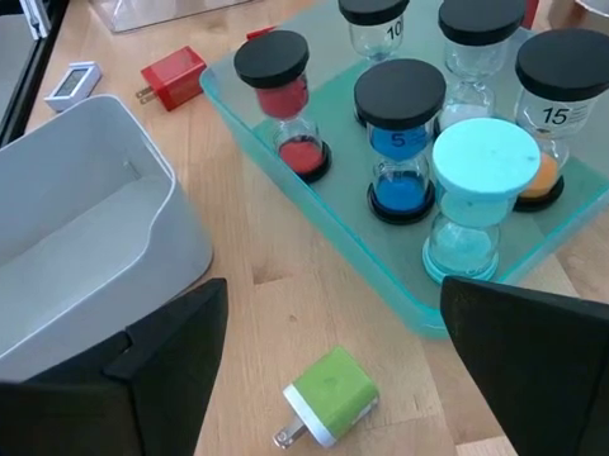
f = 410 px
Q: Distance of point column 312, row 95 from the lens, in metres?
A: Looks like 0.373 metres.
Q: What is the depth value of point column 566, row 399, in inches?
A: 2.6 inches from the camera.
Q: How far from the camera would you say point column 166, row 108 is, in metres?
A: Estimated at 0.397 metres.
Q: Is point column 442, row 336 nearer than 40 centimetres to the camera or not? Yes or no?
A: yes
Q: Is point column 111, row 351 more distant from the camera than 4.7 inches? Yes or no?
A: no
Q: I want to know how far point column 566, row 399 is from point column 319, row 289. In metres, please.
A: Roughly 0.206 metres.
